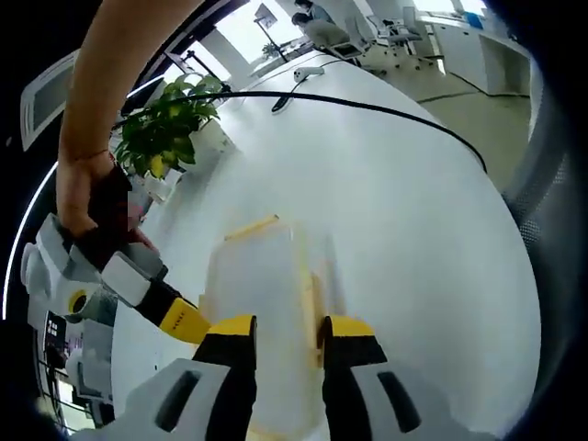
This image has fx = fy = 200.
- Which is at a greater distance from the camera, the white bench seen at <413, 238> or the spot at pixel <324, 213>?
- The spot at pixel <324, 213>
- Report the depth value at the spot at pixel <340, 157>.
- 27.4 centimetres
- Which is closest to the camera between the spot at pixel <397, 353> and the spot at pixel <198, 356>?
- The spot at pixel <198, 356>
